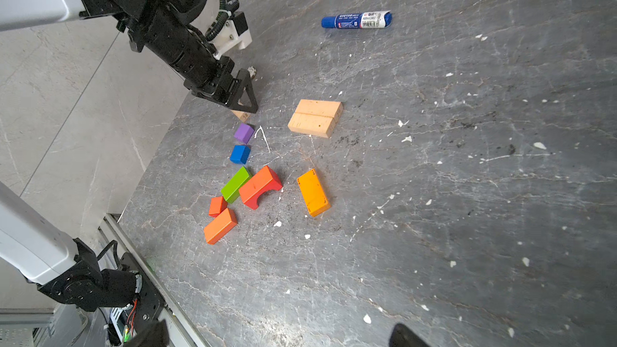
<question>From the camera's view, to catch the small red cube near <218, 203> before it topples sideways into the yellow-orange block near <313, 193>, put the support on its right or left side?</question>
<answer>Right.</answer>
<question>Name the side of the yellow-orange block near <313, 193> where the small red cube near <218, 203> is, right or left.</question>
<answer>Left.</answer>
